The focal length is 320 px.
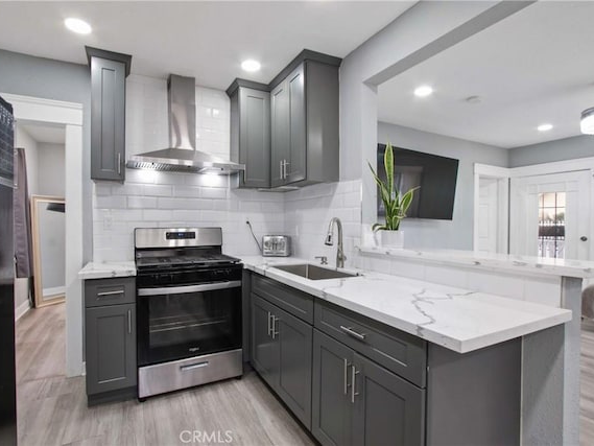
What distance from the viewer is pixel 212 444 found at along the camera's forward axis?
175 centimetres

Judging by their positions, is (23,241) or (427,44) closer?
(427,44)

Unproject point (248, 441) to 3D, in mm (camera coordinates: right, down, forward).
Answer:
(-268, 1208, 1778)

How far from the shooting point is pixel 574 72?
2841mm

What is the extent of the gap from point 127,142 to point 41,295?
3.11 m

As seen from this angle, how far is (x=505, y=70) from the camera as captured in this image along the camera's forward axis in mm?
2802

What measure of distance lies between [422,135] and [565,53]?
2072mm

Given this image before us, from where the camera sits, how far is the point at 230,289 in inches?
96.4

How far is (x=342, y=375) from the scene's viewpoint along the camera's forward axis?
58.0 inches

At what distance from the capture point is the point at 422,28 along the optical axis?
73.0 inches

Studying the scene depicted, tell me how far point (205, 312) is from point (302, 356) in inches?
36.4

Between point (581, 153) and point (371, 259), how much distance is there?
4.60 metres

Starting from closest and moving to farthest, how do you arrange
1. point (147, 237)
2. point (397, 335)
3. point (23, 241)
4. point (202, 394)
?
point (397, 335) → point (202, 394) → point (147, 237) → point (23, 241)

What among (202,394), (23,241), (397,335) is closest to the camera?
(397,335)

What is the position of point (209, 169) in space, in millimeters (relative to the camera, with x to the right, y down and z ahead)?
(-772, -467, 2805)

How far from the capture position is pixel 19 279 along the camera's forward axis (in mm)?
3879

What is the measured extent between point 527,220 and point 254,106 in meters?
5.05

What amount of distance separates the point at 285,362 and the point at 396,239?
107cm

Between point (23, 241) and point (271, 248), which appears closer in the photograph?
point (271, 248)

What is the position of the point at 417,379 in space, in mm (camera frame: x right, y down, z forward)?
(407, 532, 1109)

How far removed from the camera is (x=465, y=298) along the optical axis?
1498 mm

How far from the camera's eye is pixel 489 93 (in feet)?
10.8

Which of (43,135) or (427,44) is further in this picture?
(43,135)
